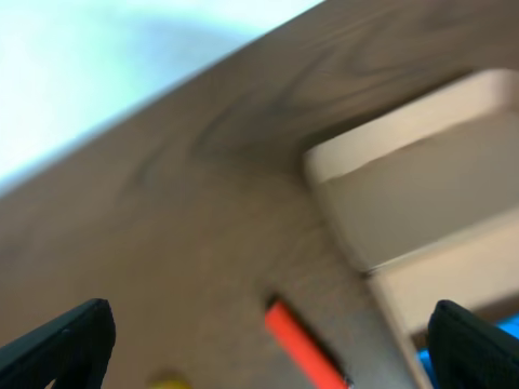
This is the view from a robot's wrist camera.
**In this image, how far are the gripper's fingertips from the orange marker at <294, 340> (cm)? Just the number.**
24.1

